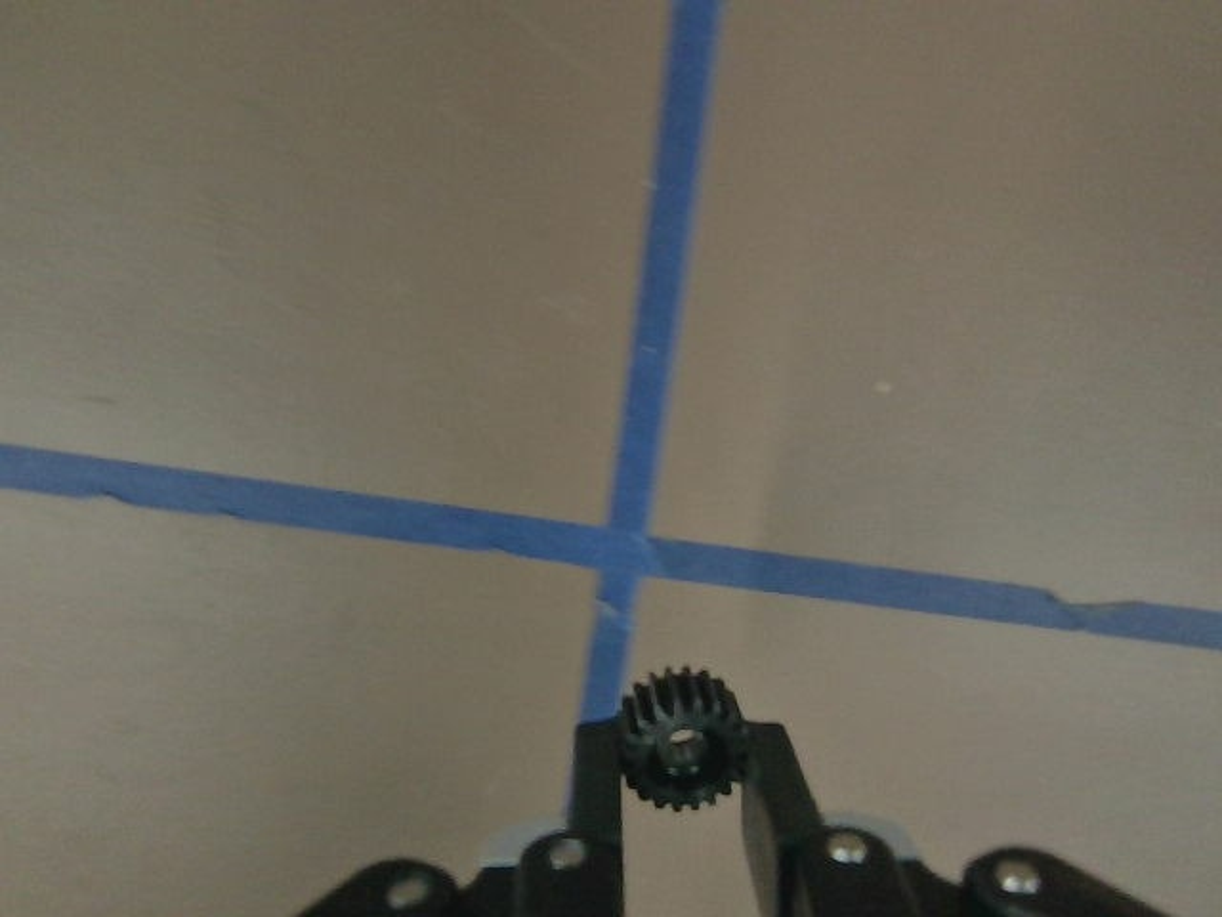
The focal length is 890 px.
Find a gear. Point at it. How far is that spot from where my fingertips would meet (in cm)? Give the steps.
Where the fingertips would meet: pixel (680, 778), depth ≈ 16.0 cm
Gear: pixel (680, 721), depth ≈ 14.0 cm
Forward = object depth - fingertip depth = 14.0 - 16.0 = -2.0 cm
Right of the fingertips ≈ -0.1 cm
Down from the fingertips ≈ -1.6 cm
Straight-line distance = √(forward² + right² + down²) = √((-2.0)² + (-0.1)² + (-1.6)²) = 2.6 cm
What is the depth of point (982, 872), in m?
0.104
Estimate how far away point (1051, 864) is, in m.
0.106
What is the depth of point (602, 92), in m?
0.184
